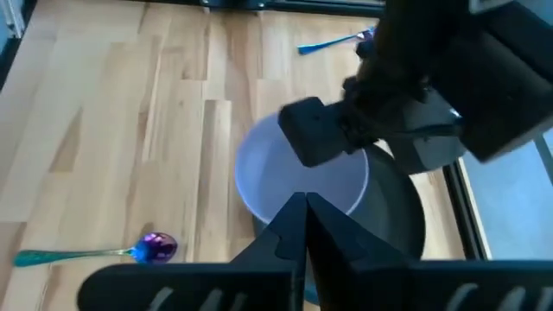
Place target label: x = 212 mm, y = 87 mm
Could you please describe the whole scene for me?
A robot's dark gripper is in view at the bottom, above a light wooden surface where a pale lavender bowl rests on a dark round dish. A spoon with a shiny purple and teal finish lies to the left, and a blue-handled utensil is near the top. Another dark piece of robotic equipment reaches in from the upper right.

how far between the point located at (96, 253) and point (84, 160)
Straight line: 5.5 inches.

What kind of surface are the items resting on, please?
A light wooden tabletop

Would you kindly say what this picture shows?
It shows a close view from a robot's wrist of a wooden table with round dishware, shiny colourful utensils and dark robotic equipment.

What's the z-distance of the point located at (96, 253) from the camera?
About 14.6 inches.

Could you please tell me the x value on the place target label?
The x value is 212 mm.

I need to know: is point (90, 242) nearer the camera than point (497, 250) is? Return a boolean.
True

